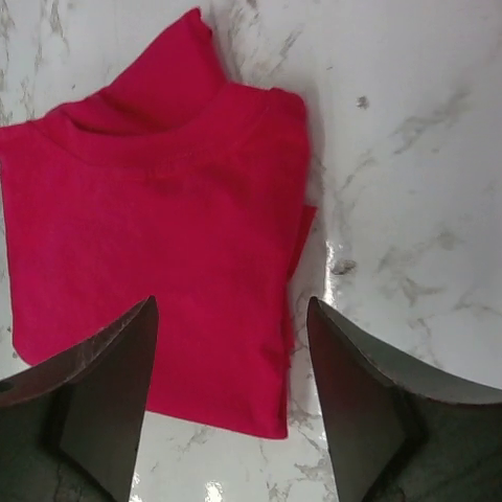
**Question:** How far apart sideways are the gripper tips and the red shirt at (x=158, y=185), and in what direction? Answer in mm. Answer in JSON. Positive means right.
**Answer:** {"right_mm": -42}

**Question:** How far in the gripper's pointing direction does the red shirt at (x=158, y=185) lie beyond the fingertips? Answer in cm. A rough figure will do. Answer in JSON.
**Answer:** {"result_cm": 10}

